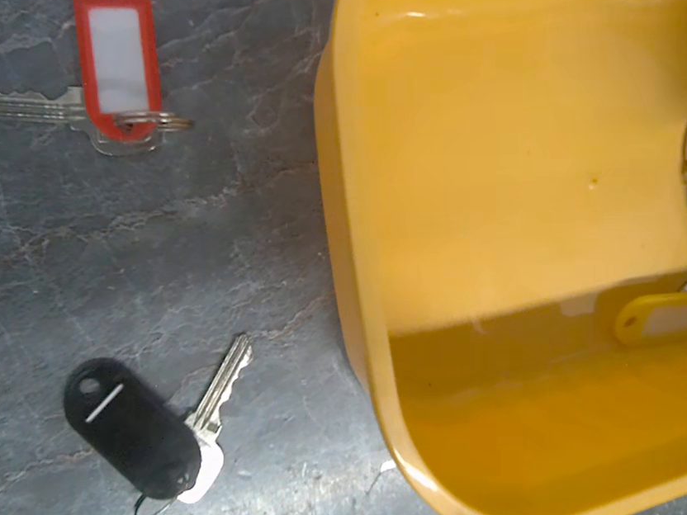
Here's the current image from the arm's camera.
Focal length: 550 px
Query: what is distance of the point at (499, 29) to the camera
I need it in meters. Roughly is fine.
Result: 0.20 meters or so.
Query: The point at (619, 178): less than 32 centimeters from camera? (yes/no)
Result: yes
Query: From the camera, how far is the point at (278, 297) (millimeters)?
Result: About 188 millimeters from the camera.
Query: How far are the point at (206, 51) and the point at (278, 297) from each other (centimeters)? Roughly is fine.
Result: About 8 centimeters apart.
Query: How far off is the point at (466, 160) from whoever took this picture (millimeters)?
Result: It's roughly 202 millimeters from the lens.
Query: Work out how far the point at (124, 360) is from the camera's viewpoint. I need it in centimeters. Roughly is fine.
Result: Estimated at 17 centimeters.
